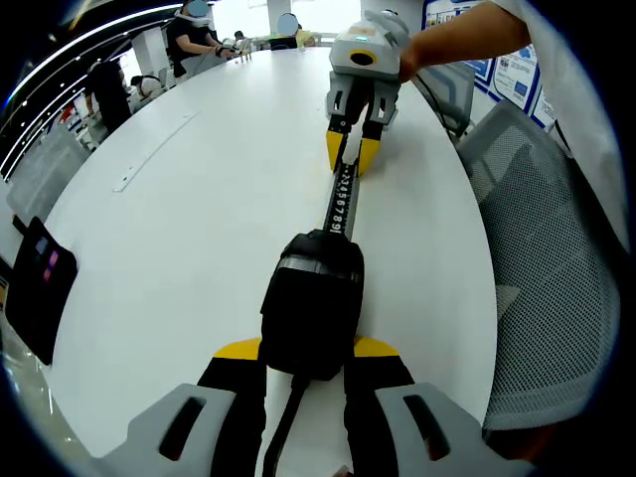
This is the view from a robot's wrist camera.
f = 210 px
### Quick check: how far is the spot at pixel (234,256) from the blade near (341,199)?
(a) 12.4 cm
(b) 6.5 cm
(a) 12.4 cm

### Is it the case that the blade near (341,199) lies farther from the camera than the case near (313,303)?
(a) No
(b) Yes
(b) Yes

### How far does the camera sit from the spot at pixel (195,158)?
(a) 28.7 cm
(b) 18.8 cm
(a) 28.7 cm

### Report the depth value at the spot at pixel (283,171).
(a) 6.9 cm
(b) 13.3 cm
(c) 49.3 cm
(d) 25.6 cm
(d) 25.6 cm

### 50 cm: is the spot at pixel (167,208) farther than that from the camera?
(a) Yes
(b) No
(b) No

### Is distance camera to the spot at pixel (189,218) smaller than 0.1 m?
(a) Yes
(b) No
(b) No

